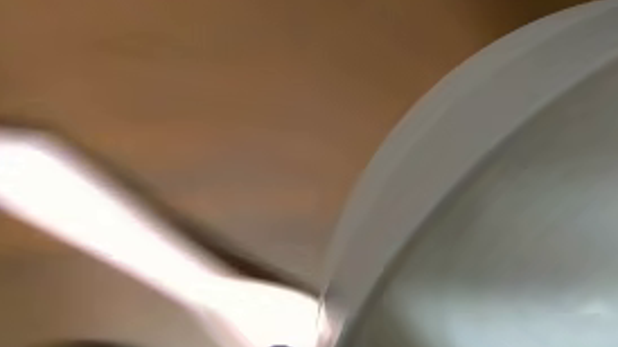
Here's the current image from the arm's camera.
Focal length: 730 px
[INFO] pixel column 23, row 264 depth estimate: 276 millimeters
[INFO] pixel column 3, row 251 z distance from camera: 277 millimeters
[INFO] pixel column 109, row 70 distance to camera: 265 millimeters
